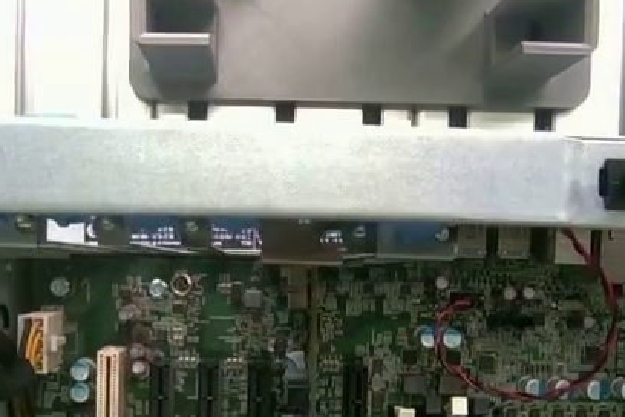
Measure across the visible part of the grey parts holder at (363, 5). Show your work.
True size: about 18.1 cm
Edge pixels: (130, 13), (598, 13)
Size in pixels = 598 - 130 = 468 px
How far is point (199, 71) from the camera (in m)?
0.26
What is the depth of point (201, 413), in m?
0.26
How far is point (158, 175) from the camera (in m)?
0.10
